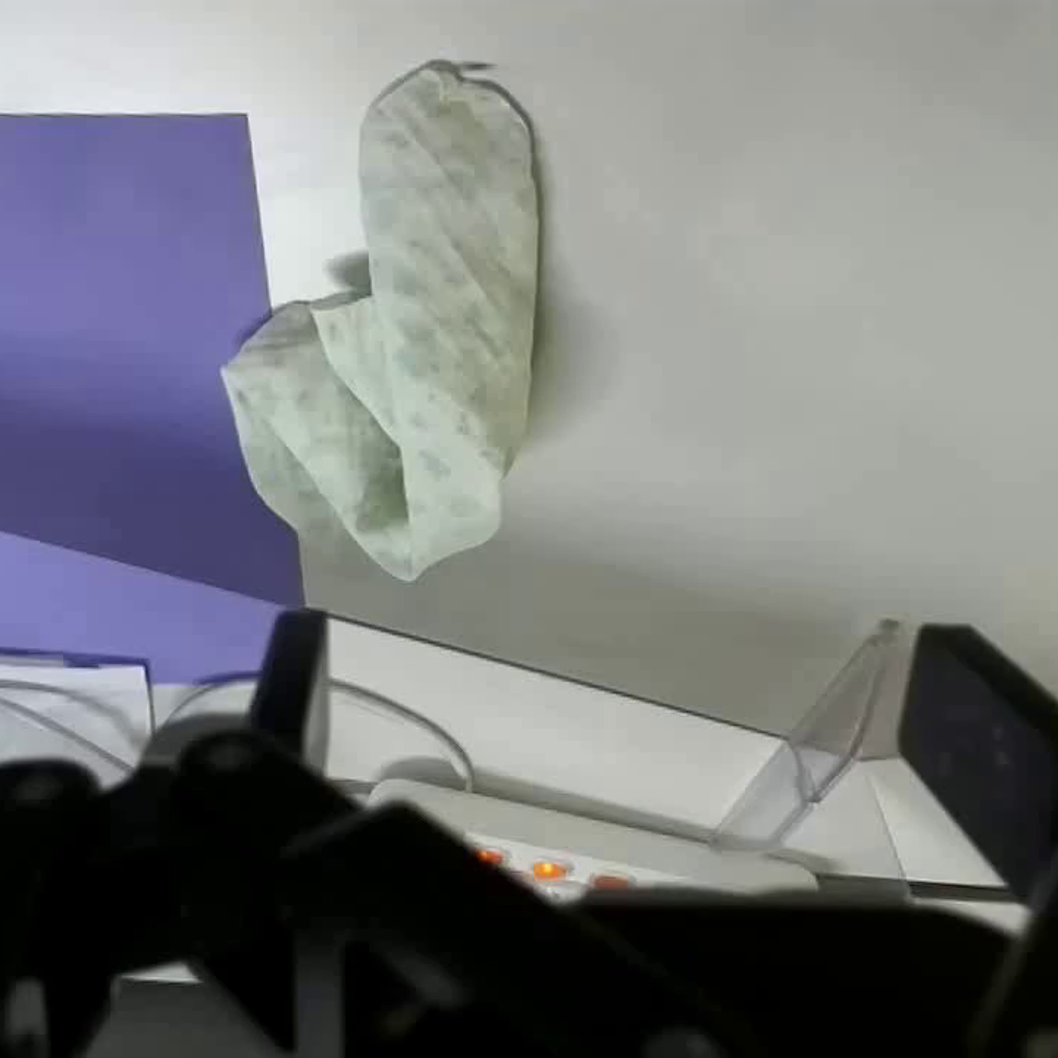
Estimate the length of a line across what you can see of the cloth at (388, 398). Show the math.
Physical size ≈ 21.6 cm
Endpoints: (307, 544), (531, 141)
Size in pixels = sqrt((531 - 307)^2 + (544 - 141)^2) = 461 px
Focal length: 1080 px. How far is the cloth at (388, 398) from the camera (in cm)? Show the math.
Distance = focal length * physical size / size in pixels = 1080 * 21.6 / 461 = 50.6 cm
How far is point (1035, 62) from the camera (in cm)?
43.5
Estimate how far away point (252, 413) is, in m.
0.503
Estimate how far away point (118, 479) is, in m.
0.557
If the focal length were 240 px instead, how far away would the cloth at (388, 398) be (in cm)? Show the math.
Distance = focal length * physical size / size in pixels = 240 * 21.6 / 461 = 11.2 cm
